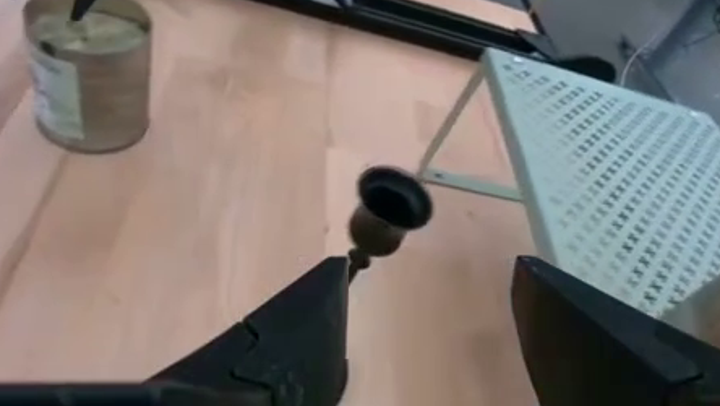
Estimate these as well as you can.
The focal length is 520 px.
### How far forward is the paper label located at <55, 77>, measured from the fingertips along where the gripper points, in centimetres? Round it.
23 cm ahead.

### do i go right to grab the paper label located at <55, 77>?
no

